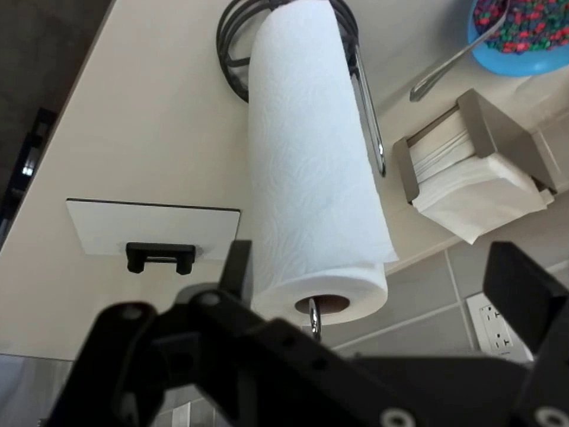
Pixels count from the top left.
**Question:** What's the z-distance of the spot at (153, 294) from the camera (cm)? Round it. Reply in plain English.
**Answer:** Around 112 centimeters.

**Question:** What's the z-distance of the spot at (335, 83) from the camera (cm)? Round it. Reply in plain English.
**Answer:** Around 37 centimeters.

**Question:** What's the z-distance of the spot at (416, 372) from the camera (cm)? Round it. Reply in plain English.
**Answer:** Around 9 centimeters.

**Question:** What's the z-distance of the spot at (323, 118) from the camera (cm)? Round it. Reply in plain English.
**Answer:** Around 35 centimeters.

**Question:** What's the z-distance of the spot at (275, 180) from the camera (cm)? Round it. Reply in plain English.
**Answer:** Around 35 centimeters.

